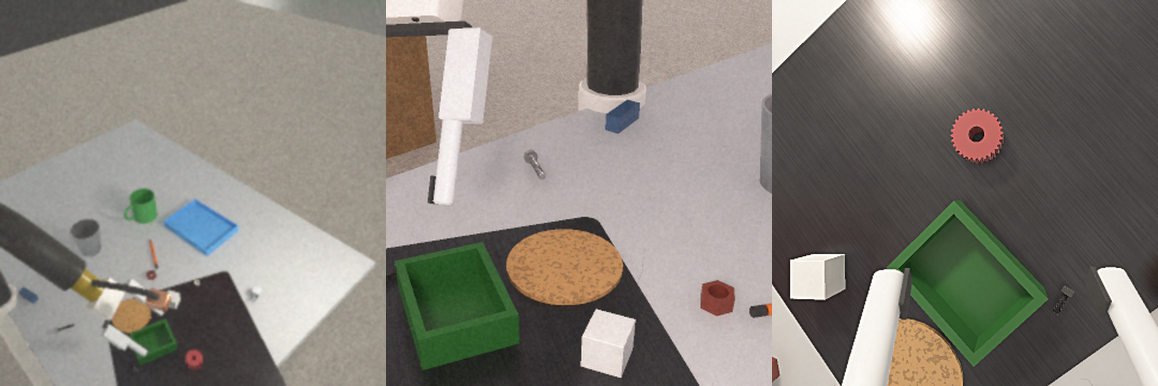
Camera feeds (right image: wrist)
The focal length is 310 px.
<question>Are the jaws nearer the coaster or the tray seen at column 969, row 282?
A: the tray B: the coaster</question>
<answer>A</answer>
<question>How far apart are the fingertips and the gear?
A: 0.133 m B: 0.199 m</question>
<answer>A</answer>
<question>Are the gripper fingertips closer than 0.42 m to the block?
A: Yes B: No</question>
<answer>A</answer>
